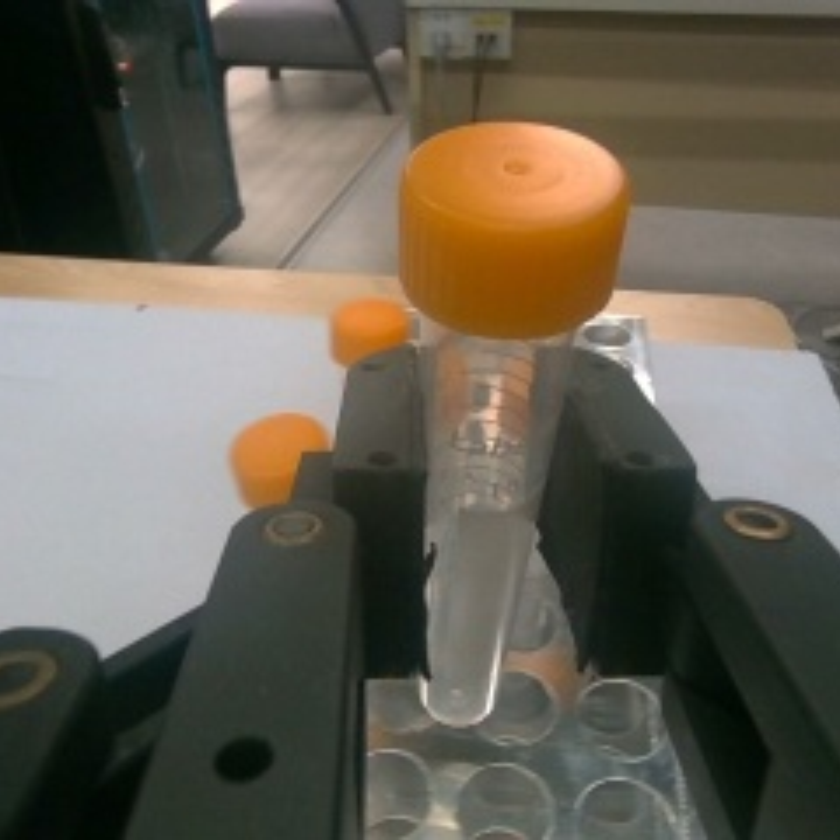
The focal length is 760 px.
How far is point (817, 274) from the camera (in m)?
2.028
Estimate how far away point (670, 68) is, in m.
1.358
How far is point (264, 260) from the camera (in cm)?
216.1
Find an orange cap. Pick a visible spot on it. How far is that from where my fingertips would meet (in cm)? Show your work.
Where the fingertips would meet: pixel (486, 464), depth ≈ 11.2 cm
Orange cap: pixel (516, 197), depth ≈ 6.4 cm
Forward = object depth - fingertip depth = 6.4 - 11.2 = -4.8 cm
Right of the fingertips ≈ -0.1 cm
Down from the fingertips ≈ -2.5 cm
Total distance = √(forward² + right² + down²) = √((-4.8)² + (-0.1)² + (-2.5)²) = 5.4 cm
